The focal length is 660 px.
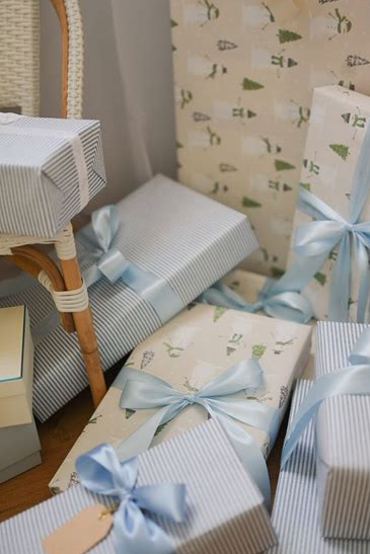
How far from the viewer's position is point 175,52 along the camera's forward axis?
1411 millimetres

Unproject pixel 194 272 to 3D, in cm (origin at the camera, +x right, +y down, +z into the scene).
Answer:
(2, -1, 134)

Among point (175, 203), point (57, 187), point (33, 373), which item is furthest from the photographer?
point (175, 203)

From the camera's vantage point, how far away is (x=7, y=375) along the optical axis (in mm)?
1076

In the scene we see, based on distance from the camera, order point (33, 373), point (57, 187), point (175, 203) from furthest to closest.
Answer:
point (175, 203) > point (33, 373) > point (57, 187)

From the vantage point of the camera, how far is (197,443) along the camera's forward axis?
3.21 ft

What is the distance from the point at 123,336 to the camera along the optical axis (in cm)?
129

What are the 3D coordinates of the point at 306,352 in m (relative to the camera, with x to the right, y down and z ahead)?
(0.23, 0.14, 1.27)

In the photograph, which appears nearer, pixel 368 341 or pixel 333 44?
pixel 368 341

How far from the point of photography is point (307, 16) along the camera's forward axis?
1236mm

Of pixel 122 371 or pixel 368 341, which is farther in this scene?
pixel 122 371

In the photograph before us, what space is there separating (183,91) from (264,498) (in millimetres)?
894

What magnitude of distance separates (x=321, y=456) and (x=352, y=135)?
60 centimetres

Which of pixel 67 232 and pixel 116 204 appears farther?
pixel 116 204

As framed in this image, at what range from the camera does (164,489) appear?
2.95 feet

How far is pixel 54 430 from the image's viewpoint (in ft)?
4.33

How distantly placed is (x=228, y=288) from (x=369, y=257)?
34 centimetres

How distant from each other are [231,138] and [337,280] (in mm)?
396

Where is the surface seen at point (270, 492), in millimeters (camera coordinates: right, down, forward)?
(137, 346, 1074)

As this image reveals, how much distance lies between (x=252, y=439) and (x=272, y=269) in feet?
1.93

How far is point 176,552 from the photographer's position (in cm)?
89

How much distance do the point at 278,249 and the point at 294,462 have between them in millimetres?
607

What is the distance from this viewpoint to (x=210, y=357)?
124 centimetres
